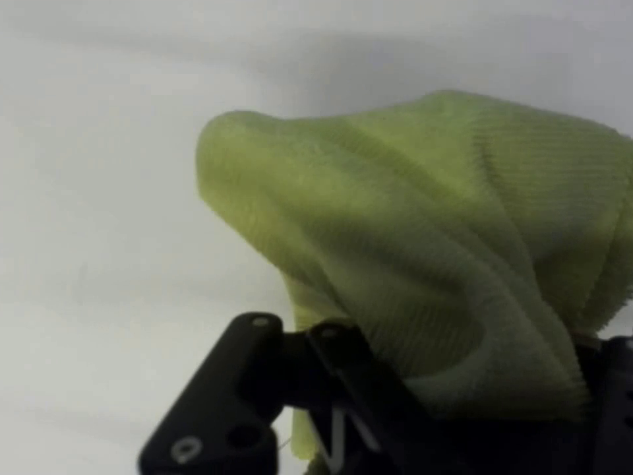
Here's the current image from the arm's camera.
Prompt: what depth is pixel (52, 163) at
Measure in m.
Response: approximately 0.221 metres

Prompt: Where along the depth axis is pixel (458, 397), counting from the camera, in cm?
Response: approximately 10.5 centimetres

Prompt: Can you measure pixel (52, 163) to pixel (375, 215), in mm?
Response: approximately 166 millimetres

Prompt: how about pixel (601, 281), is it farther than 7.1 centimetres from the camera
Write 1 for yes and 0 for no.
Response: 1

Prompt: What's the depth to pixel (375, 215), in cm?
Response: approximately 12.6 centimetres

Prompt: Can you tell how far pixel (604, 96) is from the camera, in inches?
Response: approximately 7.4 inches

